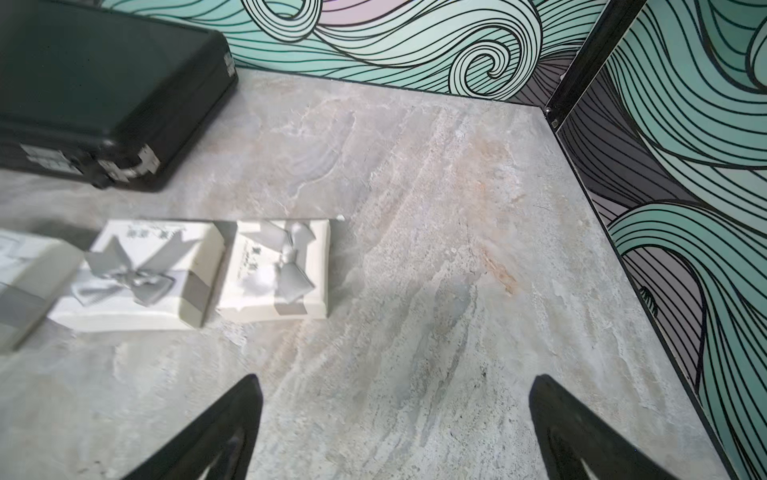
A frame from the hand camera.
- How far past the fingertips, in the pointing direction, is the grey satin bow @ (110, 264), in m? A rough figure will do. Answer in JSON.
- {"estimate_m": 0.09}
- Work out how far left or right the grey satin bow @ (110, 264) is from the claw. Measure in m. A rough figure will do. Answer in JSON. Count right as positive.
- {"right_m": -0.19}
- the white box @ (100, 305) less than 0.1 m from the end effector fingertips
Answer in JSON.
- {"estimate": false}
